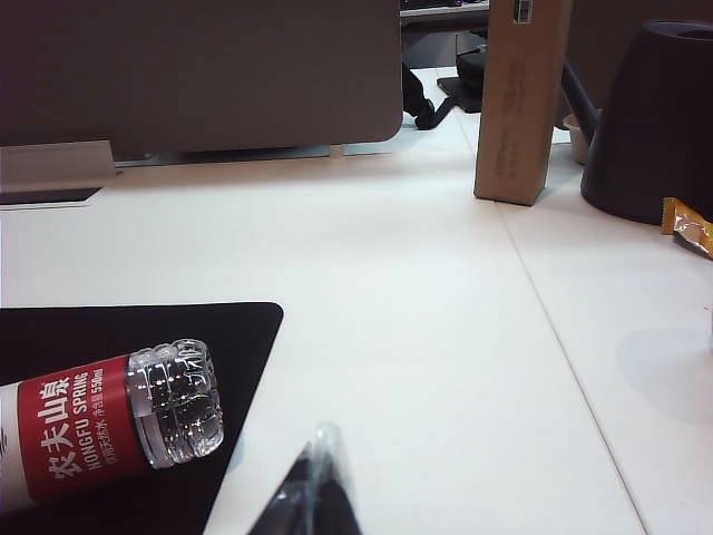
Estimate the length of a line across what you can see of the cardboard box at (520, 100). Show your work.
True span ≈ 7.4 cm
Edges: (484, 97), (558, 104)
Apparent span = sqrt((558 - 484)^2 + (104 - 97)^2) = 74 px
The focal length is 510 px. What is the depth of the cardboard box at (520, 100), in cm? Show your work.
Depth = focal length * true span / apparent span = 510 * 7.4 / 74 = 51.0 cm
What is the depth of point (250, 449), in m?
0.290
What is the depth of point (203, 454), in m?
0.266
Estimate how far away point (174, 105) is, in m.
0.725
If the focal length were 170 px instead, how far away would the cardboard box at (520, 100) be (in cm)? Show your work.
Depth = focal length * true span / apparent span = 170 * 7.4 / 74 = 17.0 cm
